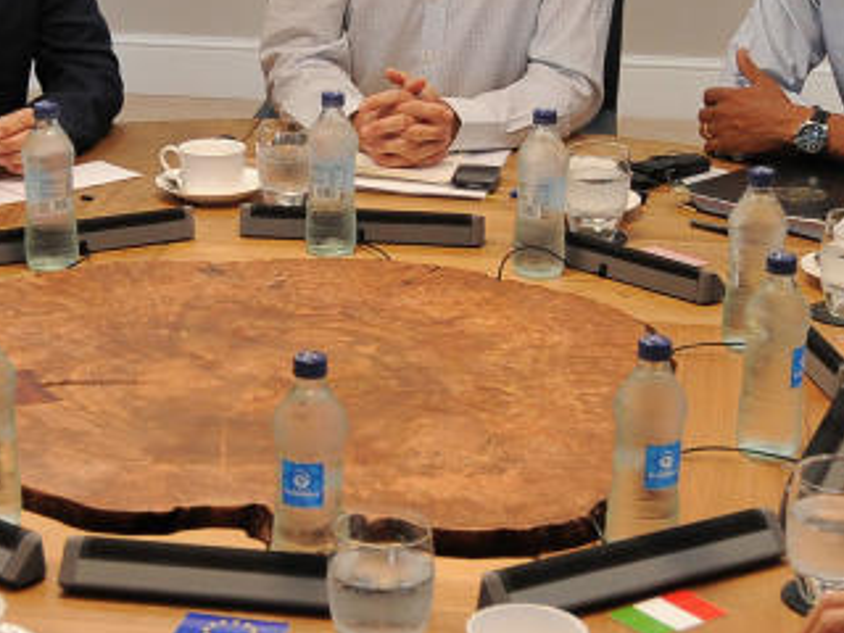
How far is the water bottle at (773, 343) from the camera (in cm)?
220.9
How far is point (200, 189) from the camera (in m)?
3.17
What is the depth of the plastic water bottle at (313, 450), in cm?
193.4
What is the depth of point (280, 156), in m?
3.12
